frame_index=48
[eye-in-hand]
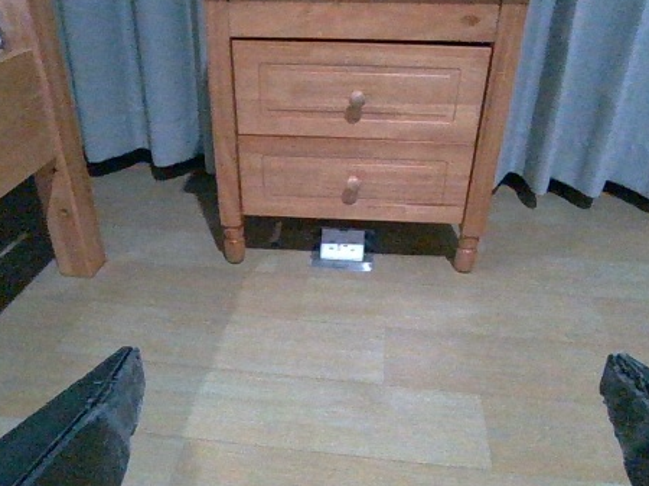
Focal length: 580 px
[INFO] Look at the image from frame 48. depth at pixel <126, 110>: 1.24 m
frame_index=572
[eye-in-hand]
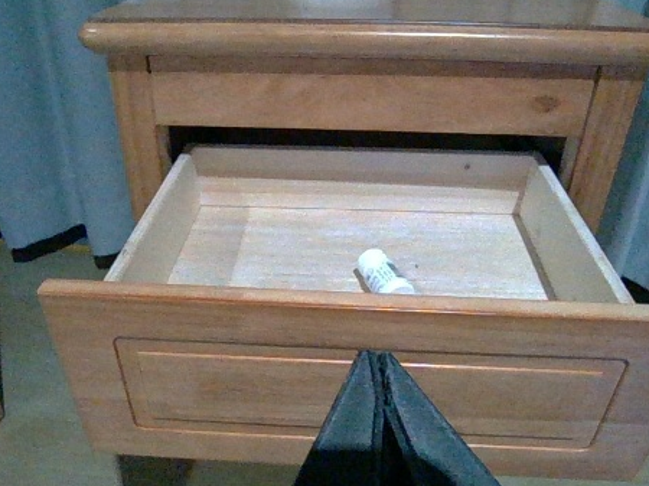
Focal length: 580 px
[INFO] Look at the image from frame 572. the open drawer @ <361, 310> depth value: 0.31 m
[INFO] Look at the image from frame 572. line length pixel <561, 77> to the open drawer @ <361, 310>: 0.32 m
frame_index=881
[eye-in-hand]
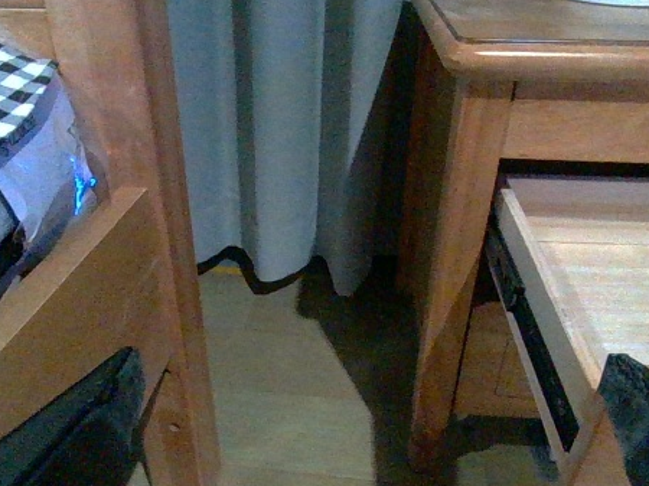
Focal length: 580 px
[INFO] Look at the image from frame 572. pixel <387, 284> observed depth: 0.46 m
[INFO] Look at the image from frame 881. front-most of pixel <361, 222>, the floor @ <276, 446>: The floor @ <276, 446>
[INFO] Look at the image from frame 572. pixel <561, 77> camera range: 0.49 m
